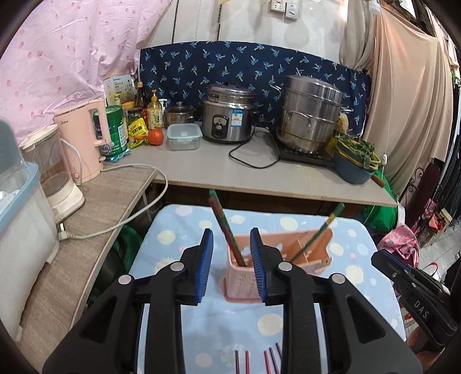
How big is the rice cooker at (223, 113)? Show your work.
Real size ≈ 23.9 cm
Endpoints: (202, 112), (255, 116)
Apparent size = √((255 − 202)² + (116 − 112)²) = 53 px
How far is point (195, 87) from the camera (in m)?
0.913
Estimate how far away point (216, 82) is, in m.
0.886
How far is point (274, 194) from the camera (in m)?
0.556
